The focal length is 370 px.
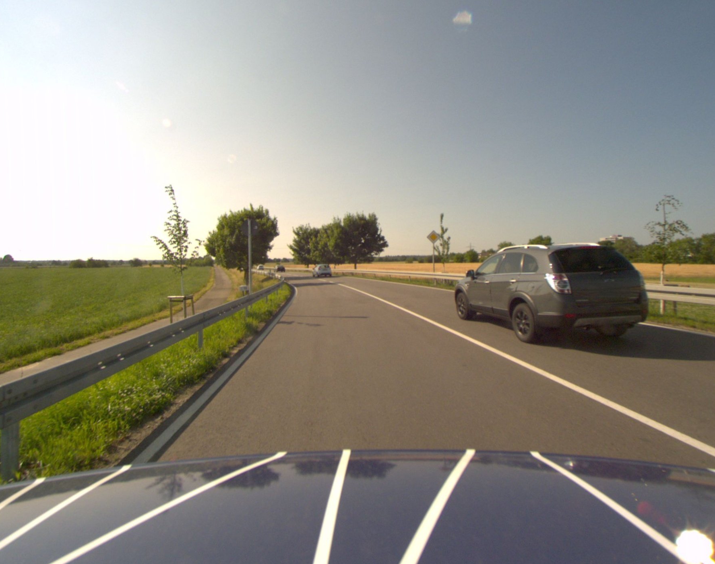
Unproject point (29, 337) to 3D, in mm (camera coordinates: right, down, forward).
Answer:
(-14349, 2392, 15636)

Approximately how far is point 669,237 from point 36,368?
68.1 feet

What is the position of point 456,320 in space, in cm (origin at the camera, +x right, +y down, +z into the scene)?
(265, 102, 1004)

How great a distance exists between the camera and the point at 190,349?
6896 millimetres

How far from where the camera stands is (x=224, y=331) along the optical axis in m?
8.29

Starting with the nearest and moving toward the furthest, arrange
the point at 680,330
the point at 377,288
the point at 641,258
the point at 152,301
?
the point at 680,330, the point at 641,258, the point at 377,288, the point at 152,301

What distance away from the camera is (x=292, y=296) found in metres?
19.5

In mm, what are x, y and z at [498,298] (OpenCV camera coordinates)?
(2801, 328, 7461)

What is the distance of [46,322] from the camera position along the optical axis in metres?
21.4

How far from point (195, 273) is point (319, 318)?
75.2 m

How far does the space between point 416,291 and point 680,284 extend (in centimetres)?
1415

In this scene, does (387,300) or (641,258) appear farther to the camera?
(387,300)

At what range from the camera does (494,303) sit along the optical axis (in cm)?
760

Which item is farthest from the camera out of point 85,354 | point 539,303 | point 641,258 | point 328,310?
point 85,354

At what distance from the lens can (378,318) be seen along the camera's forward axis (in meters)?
10.8

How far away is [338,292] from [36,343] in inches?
540

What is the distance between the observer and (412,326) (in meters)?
9.45

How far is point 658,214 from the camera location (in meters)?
11.3

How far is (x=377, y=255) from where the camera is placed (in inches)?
1959

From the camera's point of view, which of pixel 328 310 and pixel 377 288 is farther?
pixel 377 288

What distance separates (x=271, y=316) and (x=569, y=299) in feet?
28.3

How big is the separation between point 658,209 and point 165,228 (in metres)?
15.6

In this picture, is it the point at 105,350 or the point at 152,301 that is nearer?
the point at 105,350
